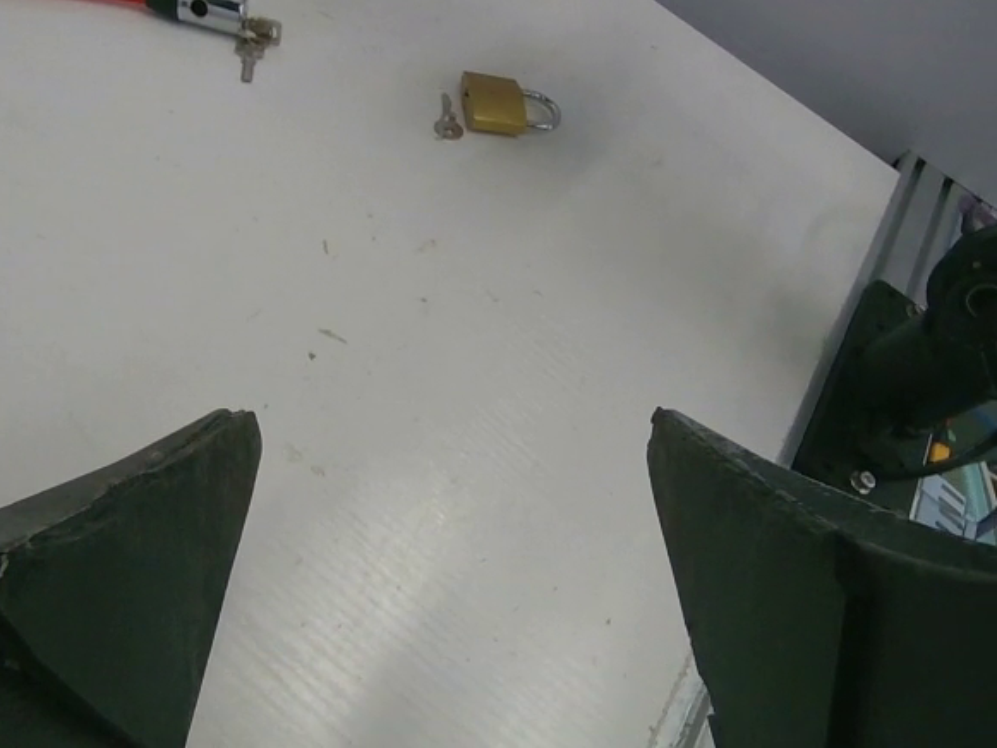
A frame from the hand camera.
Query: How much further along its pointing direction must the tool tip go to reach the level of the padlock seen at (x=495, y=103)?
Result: 33.1 cm
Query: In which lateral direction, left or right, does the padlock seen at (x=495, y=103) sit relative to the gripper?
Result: Right
